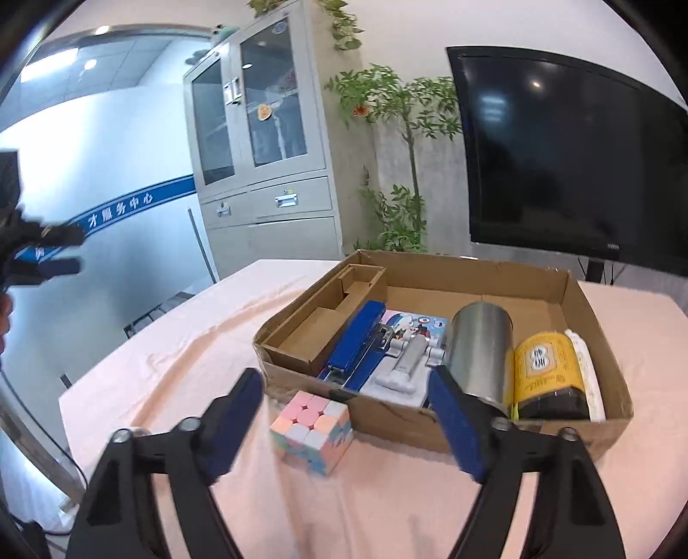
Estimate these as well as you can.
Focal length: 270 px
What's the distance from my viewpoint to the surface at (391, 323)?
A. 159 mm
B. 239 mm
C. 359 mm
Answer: C.
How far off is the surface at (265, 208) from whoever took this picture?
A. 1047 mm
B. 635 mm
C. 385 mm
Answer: A.
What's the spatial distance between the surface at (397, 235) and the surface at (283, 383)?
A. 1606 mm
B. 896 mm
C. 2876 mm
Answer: B.
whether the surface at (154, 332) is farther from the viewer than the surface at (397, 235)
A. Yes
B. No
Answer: B.
